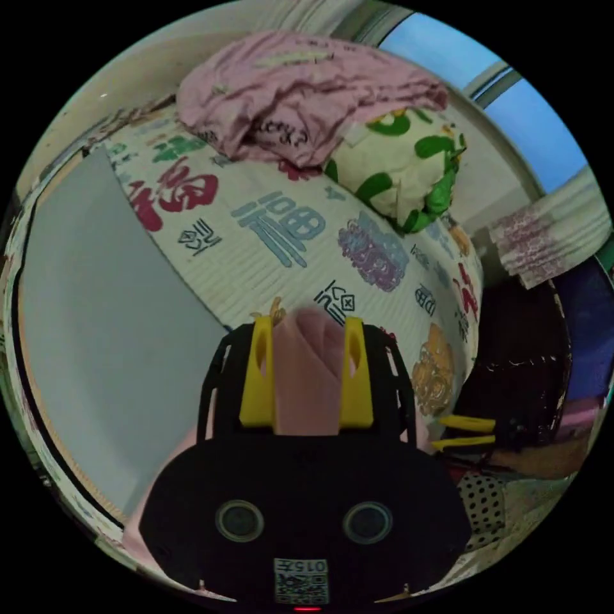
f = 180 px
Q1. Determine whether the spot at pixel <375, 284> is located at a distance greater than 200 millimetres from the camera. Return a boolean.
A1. true

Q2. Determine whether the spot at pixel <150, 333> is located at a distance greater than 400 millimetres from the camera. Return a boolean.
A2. false

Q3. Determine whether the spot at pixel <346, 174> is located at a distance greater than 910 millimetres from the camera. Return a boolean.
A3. false

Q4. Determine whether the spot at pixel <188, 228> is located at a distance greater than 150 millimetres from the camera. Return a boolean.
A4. true

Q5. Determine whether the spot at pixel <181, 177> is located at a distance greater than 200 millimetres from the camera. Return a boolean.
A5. true

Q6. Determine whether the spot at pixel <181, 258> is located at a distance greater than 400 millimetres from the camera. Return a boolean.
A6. false

